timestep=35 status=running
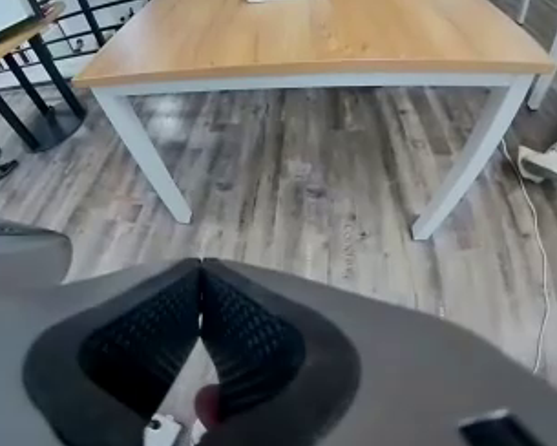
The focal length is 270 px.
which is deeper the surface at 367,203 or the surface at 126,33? surface at 367,203
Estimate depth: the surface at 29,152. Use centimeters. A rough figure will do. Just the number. 135
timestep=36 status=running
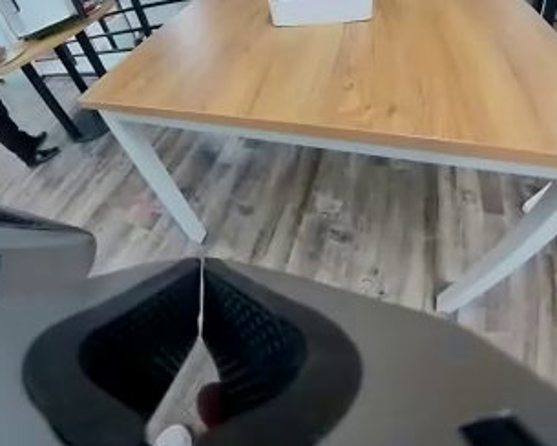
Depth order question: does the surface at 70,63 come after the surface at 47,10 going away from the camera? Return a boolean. True
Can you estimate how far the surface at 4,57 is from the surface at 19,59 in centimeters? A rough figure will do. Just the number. 33
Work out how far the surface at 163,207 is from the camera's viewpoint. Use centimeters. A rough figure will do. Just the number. 122
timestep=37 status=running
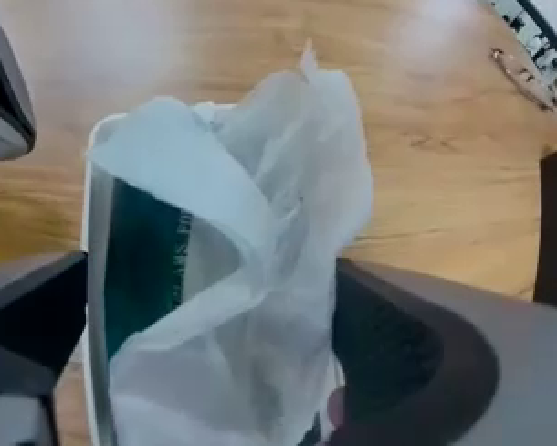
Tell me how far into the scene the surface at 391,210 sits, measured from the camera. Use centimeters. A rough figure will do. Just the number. 25
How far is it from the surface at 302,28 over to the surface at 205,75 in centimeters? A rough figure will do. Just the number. 14
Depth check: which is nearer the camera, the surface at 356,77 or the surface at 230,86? surface at 230,86
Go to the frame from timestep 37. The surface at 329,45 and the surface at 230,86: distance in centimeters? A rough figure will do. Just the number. 14
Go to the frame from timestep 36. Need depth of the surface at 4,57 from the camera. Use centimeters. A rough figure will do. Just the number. 88
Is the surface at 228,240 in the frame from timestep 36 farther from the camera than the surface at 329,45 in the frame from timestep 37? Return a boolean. True
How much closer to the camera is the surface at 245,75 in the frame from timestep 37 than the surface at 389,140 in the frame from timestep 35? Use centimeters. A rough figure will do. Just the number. 105
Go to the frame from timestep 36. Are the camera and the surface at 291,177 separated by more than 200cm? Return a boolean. False
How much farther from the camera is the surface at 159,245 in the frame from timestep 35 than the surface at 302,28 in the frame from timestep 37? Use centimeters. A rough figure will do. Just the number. 81
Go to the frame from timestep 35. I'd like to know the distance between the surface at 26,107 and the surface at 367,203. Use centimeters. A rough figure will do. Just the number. 267
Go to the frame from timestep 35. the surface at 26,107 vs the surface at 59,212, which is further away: surface at 26,107
